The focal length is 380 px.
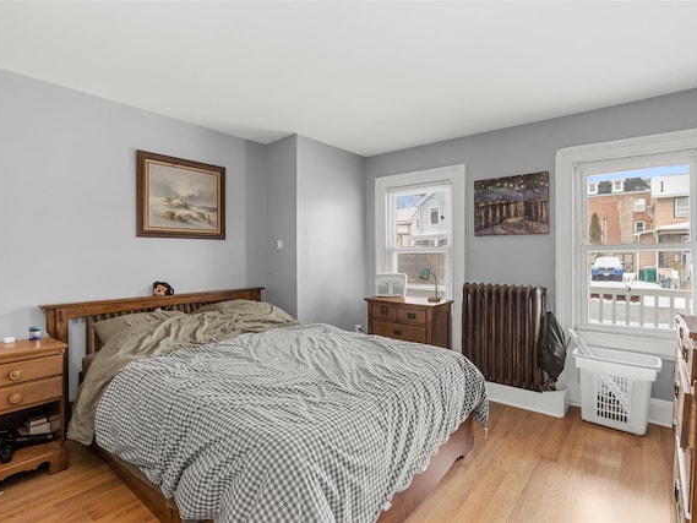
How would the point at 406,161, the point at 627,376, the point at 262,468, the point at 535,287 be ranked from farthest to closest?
the point at 406,161 → the point at 535,287 → the point at 627,376 → the point at 262,468

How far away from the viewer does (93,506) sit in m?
1.90

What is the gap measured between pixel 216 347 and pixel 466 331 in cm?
228

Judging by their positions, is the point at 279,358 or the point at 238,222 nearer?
the point at 279,358

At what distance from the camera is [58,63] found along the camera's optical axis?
7.60 ft

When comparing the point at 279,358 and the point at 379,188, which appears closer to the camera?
the point at 279,358

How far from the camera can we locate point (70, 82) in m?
2.58

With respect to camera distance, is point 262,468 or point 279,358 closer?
point 262,468

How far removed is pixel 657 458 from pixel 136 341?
3375 millimetres

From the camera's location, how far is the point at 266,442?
52.1 inches

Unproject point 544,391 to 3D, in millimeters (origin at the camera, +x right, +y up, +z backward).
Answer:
(1598, -1062, -3185)

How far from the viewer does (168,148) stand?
3.22 m

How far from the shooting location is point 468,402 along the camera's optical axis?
2330mm

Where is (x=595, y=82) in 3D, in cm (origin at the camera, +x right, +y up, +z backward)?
(169, 123, -268)

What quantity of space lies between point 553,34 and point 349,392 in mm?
2162

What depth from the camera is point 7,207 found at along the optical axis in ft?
7.89

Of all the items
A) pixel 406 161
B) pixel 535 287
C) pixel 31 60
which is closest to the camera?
pixel 31 60

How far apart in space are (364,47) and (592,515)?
8.97 feet

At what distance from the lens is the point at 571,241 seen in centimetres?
330

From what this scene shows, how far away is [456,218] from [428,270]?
0.60m

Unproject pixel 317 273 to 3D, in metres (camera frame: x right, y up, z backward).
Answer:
(-0.32, -0.13, -3.97)

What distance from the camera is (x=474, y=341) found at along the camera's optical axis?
3.58 meters

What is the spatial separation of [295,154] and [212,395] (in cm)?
260
